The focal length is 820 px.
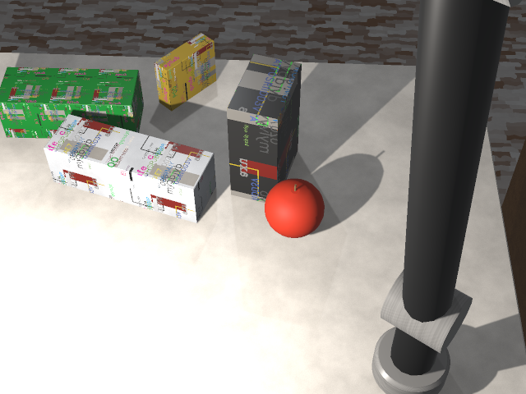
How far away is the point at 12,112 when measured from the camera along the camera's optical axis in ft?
3.687

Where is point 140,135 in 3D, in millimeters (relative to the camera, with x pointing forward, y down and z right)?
(1072, -80, -160)

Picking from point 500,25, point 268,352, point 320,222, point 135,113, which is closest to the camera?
point 500,25

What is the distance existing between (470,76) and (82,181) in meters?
0.712

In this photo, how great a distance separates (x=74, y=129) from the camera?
3.544ft

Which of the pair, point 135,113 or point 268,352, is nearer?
point 268,352

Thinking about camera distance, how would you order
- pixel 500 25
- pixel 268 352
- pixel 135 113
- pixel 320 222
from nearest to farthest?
1. pixel 500 25
2. pixel 268 352
3. pixel 320 222
4. pixel 135 113

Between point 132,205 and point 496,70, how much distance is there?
0.682 m

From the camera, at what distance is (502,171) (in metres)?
2.109

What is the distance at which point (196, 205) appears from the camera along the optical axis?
1.040 m

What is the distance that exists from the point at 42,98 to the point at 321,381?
0.536 m

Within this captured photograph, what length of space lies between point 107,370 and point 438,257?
0.436 metres

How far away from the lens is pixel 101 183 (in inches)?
42.24

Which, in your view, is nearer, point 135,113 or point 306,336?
point 306,336

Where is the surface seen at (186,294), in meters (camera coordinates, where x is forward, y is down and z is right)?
(0.996, 0.118, -0.093)

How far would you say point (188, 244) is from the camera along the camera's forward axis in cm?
104.4

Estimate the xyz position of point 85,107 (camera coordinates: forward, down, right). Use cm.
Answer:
(111.3, -12.1, -24.1)

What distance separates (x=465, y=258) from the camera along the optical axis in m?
1.029

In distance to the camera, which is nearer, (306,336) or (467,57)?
(467,57)

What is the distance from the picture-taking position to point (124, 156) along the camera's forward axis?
1.049 m

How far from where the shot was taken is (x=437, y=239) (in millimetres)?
646

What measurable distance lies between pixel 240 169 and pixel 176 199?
0.294ft

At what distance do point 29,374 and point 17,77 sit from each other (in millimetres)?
432
